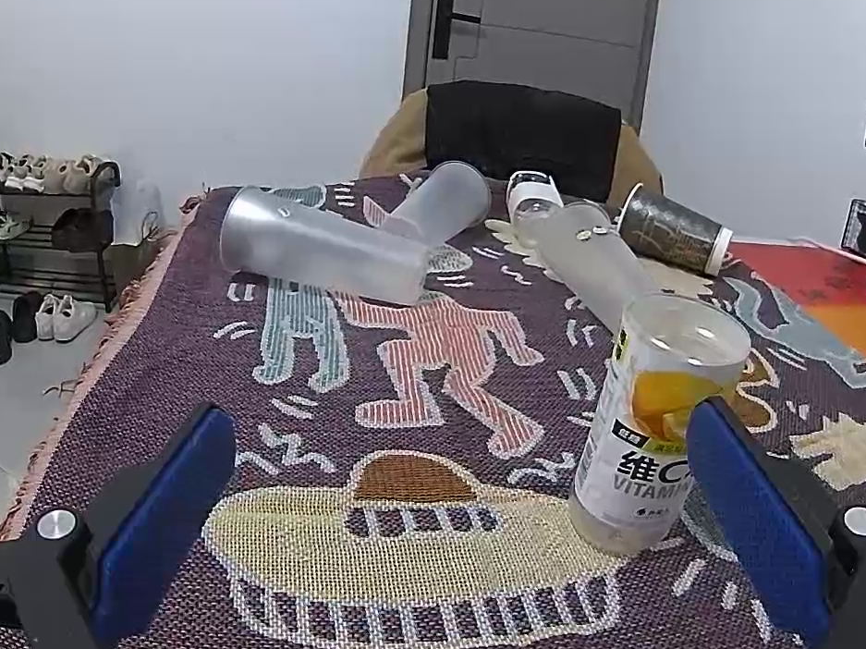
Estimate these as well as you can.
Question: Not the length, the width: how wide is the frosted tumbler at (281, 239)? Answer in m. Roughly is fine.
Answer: 0.07m

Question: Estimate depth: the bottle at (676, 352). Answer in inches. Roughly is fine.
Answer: 9in

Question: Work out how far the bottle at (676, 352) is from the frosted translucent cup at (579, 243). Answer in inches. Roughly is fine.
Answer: 13in

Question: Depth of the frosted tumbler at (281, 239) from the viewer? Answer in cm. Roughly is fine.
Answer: 50cm

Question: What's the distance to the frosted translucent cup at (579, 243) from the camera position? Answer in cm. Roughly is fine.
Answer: 54cm

